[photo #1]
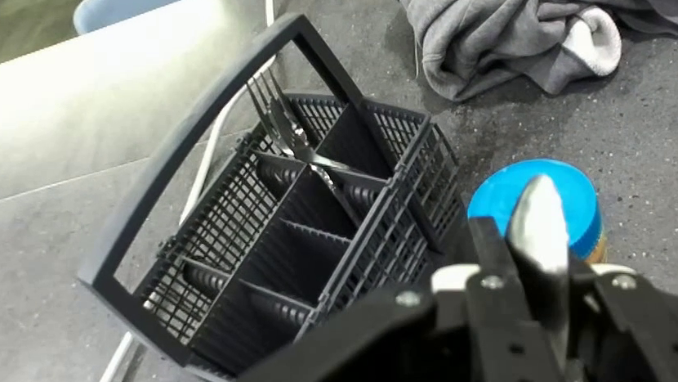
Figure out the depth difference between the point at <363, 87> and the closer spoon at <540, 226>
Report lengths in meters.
0.518 m farther.
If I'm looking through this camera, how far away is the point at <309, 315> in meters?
0.380 m.
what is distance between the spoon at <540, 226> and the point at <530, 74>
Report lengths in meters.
approx 0.439 m
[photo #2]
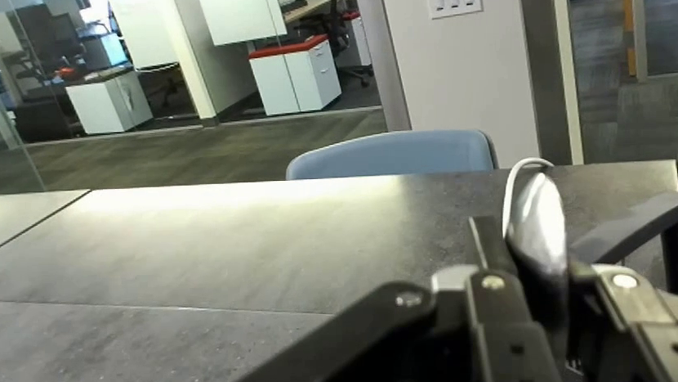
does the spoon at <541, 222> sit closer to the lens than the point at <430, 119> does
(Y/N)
Y
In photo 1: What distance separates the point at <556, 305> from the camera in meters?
0.131 m from the camera.
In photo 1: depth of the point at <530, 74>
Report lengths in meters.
Close to 0.543 m.
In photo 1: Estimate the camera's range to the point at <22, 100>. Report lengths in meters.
It's 0.984 m away.
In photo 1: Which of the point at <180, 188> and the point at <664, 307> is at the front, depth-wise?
The point at <664, 307> is the nearer one.
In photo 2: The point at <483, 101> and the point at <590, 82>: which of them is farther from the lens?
It's the point at <590, 82>.
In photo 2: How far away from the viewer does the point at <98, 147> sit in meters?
Close to 5.388 m.
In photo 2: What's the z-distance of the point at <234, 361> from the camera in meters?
0.606 m from the camera.
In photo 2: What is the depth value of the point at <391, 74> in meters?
I'd estimate 1.846 m.
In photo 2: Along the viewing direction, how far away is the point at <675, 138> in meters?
That's 2.595 m.
